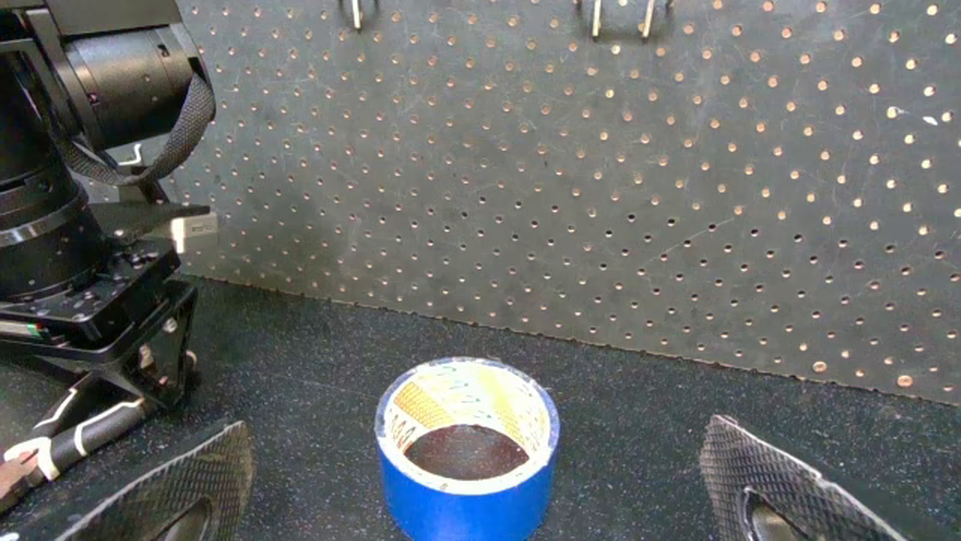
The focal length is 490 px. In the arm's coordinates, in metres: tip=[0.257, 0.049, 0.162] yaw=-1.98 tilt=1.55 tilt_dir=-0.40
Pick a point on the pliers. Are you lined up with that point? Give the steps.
Pliers: at (68, 435)
Going straight down, the gripper lands: below the picture
Error right in the picture ≈ -0.233 m
Error up in the picture ≈ 0.121 m
Picture right, in the arm's axes = (cos(yaw), sin(yaw)) = (cos(-1.98), sin(-1.98)) = (-0.398, -0.917)
Picture up, in the arm's axes = (-sin(yaw), cos(yaw)) = (0.917, -0.398)
Move = error right × picture right + error up × picture up = -0.233 × (-0.398, -0.917) + 0.121 × (0.917, -0.398) = (0.204, 0.166) m
New position = tip + move = (0.257, 0.049) + (0.204, 0.166) = (0.461, 0.215) m
Distance to move = √(0.204² + 0.166²) = 0.263 m
Lined up (within 0.02 m)? 0.263 ≥ 0.02, so no
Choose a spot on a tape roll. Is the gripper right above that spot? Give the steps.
Tape roll: at (455, 391)
Going straight down, the gripper lands: below the picture
Error right in the picture ≈ -0.013 m
Error up in the picture ≈ 0.136 m
Picture right, in the arm's axes = (cos(yaw), sin(yaw)) = (cos(-1.98), sin(-1.98)) = (-0.398, -0.917)
Picture up, in the arm's axes = (-sin(yaw), cos(yaw)) = (0.917, -0.398)
Move = error right × picture right + error up × picture up = -0.013 × (-0.398, -0.917) + 0.136 × (0.917, -0.398) = (0.130, -0.042) m
New position = tip + move = (0.257, 0.049) + (0.130, -0.042) = (0.387, 0.007) m
Distance to move = √(0.130² + (-0.042)²) = 0.137 m
Lined up (within 0.02 m)? 0.137 ≥ 0.02, so no
